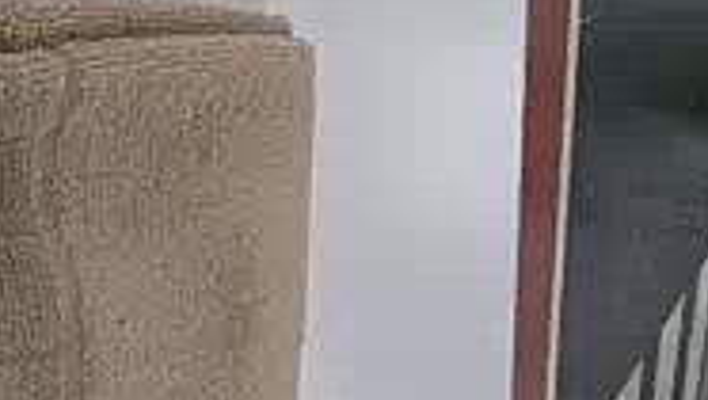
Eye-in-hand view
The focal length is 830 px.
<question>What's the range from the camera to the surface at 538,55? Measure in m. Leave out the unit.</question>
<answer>2.825</answer>
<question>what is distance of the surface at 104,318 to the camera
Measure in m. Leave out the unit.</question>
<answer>0.211</answer>
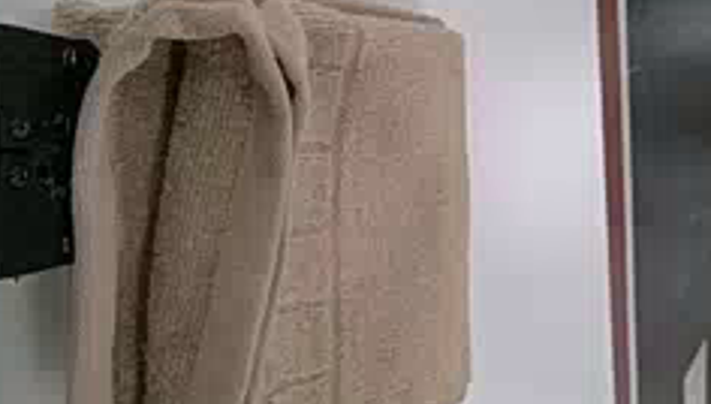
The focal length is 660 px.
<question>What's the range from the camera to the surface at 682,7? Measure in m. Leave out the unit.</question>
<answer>3.737</answer>
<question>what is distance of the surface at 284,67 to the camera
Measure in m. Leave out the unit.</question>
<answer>0.206</answer>
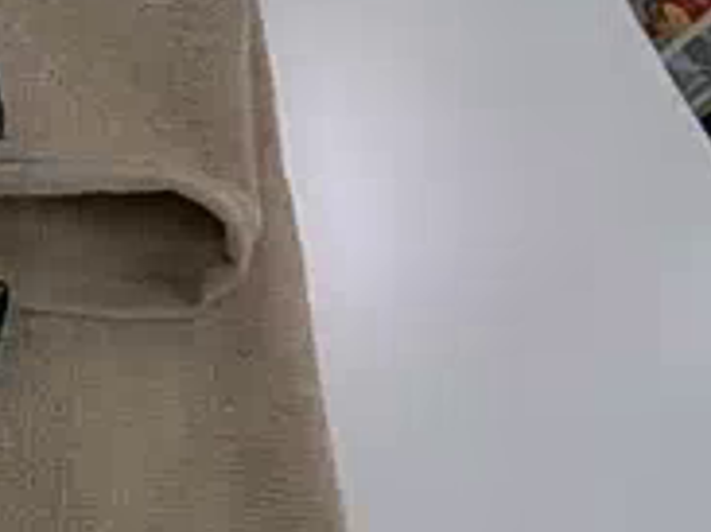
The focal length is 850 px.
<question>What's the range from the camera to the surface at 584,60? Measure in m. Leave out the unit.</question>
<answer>0.535</answer>
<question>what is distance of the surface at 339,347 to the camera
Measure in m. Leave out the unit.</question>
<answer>0.311</answer>
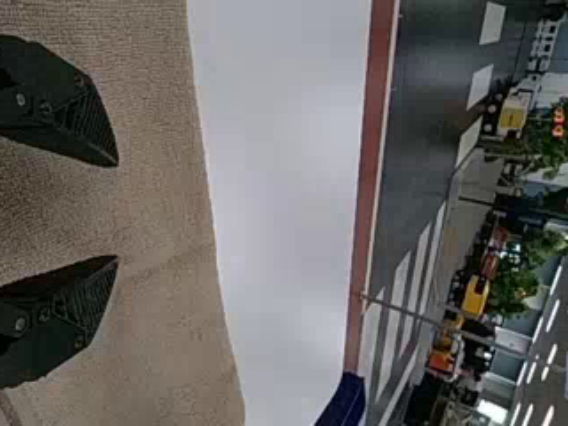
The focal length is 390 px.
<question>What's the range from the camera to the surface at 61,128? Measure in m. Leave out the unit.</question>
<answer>0.138</answer>
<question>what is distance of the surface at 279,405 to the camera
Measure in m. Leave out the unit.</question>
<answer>0.543</answer>
